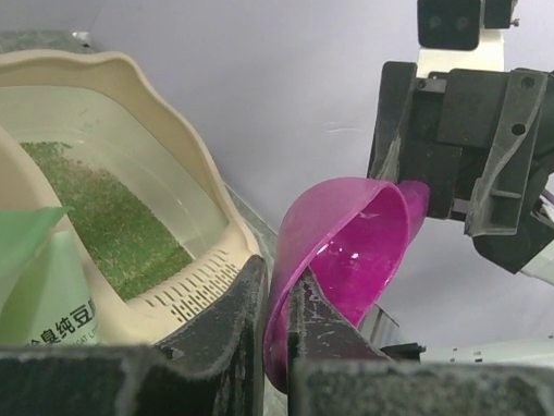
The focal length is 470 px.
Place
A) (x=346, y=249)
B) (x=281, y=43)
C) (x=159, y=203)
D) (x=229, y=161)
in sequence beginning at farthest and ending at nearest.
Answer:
(x=229, y=161)
(x=281, y=43)
(x=159, y=203)
(x=346, y=249)

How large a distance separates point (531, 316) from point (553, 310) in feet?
0.117

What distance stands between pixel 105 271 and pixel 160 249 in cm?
9.2

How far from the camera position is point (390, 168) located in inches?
11.33

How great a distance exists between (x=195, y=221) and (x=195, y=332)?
0.575 m

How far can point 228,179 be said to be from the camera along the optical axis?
89.6cm

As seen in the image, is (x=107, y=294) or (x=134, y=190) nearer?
(x=107, y=294)

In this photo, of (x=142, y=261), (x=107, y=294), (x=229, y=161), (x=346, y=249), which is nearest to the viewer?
(x=346, y=249)

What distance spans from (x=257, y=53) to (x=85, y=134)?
0.306 m

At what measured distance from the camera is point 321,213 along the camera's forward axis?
15.5cm

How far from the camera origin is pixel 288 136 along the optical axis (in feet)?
2.692

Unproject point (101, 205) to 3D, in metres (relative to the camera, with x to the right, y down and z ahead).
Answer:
(-0.224, -0.003, 0.615)

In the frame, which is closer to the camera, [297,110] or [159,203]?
[159,203]

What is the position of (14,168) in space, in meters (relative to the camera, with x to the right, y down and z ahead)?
(-0.215, -0.033, 0.396)

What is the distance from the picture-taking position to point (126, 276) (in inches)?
22.24

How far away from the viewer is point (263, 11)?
2.490ft

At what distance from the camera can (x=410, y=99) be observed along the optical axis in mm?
307

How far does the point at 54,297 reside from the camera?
299mm

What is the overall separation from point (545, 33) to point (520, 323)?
1.558 ft

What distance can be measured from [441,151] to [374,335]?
1.882 feet

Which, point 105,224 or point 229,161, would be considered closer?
point 105,224

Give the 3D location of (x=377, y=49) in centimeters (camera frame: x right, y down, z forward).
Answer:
(15.5, -24.3, 71.5)

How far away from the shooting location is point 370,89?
0.740 m
